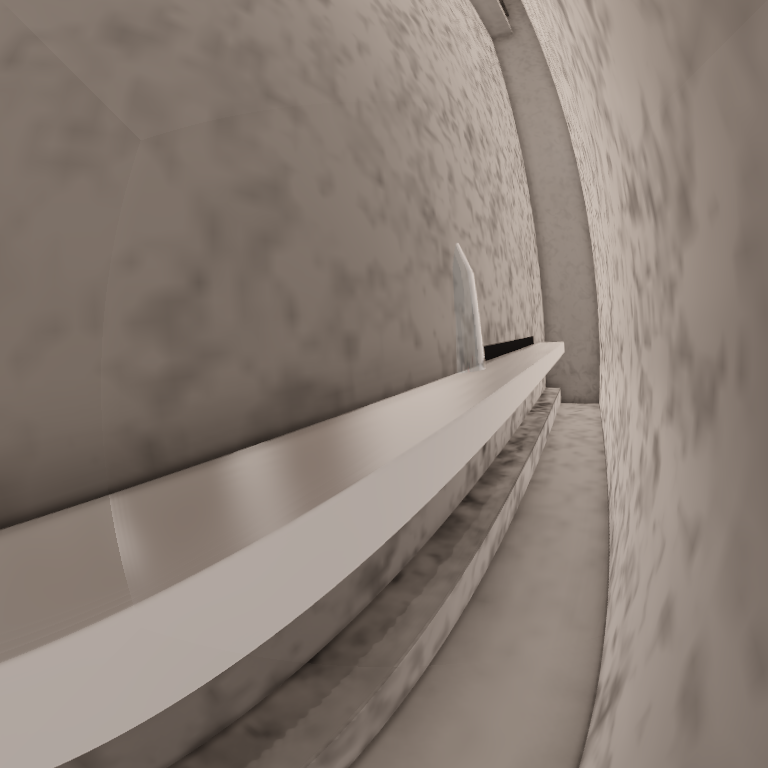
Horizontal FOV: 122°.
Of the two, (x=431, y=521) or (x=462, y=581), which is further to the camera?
(x=431, y=521)

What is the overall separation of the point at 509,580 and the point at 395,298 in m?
0.289

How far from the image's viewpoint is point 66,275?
3.28 inches

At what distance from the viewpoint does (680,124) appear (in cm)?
6.6

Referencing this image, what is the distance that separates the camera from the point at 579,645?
0.204 metres

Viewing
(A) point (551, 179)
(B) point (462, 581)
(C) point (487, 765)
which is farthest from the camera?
(A) point (551, 179)

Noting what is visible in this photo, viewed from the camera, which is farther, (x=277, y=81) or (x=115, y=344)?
(x=277, y=81)

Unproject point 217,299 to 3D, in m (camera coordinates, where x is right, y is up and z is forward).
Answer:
(-0.071, 0.036, 0.139)

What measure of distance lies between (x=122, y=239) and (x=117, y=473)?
85 mm

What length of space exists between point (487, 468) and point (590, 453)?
0.927 feet

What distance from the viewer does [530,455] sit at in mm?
526

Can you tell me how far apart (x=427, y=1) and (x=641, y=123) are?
23.17 inches

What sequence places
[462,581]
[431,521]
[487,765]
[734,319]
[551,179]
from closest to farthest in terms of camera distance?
[734,319], [487,765], [462,581], [431,521], [551,179]

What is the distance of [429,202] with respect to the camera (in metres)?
0.321

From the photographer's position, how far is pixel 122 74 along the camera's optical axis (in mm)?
80

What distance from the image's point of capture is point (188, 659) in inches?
2.13

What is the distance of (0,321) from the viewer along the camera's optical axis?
64 mm

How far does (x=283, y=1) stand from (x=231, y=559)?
31.2 centimetres

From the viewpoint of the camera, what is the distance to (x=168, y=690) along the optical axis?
0.157 ft

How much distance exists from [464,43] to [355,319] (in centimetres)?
78.4

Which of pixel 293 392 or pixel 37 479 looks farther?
pixel 293 392

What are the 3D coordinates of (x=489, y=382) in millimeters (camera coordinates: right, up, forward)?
(89, 1, 295)

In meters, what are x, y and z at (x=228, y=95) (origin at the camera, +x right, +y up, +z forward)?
(-0.078, 0.144, 0.127)
